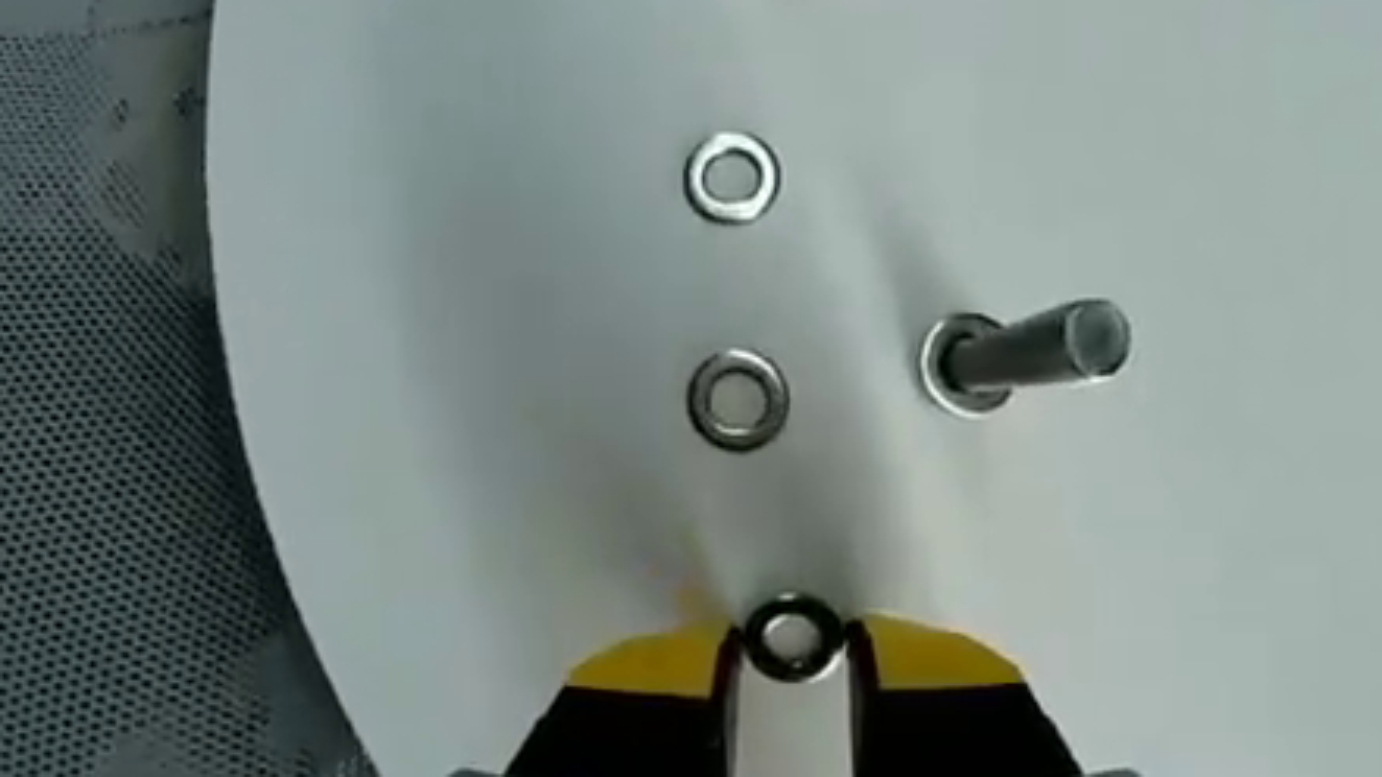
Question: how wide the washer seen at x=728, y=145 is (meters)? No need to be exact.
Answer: I'd put it at 0.02 metres.

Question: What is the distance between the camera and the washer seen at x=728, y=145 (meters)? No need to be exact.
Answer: About 0.13 metres from the camera.

